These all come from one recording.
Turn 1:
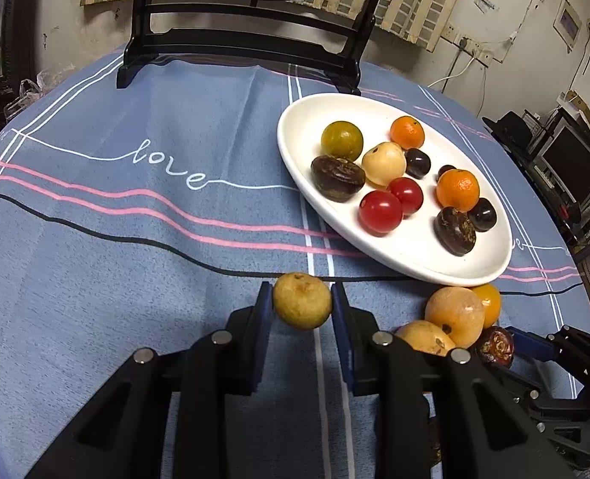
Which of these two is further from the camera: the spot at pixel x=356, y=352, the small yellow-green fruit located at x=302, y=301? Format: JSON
{"value": "small yellow-green fruit located at x=302, y=301"}
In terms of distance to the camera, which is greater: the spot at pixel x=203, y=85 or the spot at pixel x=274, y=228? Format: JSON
{"value": "spot at pixel x=203, y=85"}
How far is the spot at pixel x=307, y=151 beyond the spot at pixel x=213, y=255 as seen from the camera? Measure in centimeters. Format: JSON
{"value_cm": 7.1}
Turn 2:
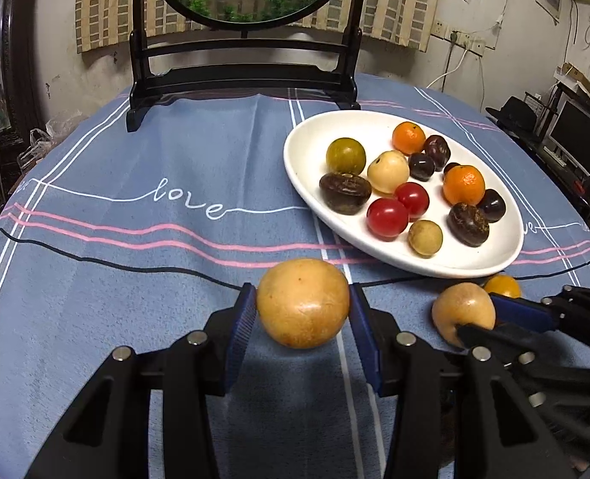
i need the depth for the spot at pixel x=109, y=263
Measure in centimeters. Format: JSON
{"value_cm": 15.5}
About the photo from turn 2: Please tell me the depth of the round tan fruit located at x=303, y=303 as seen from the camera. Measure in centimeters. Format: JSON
{"value_cm": 10.6}
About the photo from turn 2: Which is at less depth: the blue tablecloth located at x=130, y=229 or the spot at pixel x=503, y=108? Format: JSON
{"value": "blue tablecloth located at x=130, y=229"}
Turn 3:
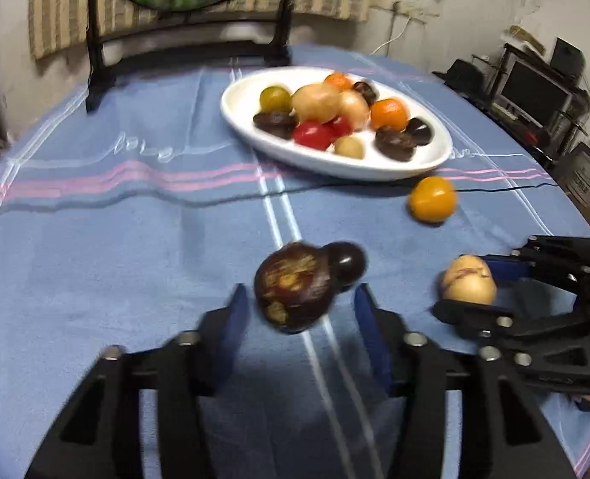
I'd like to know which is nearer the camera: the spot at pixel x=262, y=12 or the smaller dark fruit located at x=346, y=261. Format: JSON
{"value": "smaller dark fruit located at x=346, y=261"}
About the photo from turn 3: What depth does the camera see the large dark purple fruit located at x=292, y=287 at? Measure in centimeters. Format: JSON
{"value_cm": 11.8}
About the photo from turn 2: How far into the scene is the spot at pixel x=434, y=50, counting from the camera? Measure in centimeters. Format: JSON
{"value_cm": 79.6}
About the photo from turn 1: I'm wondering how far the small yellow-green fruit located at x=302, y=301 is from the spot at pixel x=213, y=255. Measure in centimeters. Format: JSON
{"value_cm": 6.7}
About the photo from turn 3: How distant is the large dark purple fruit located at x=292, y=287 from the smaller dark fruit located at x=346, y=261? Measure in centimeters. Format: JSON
{"value_cm": 3.5}
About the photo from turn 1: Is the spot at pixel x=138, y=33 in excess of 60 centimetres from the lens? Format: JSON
{"value": false}
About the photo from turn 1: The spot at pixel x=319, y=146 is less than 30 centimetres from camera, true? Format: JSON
{"value": true}
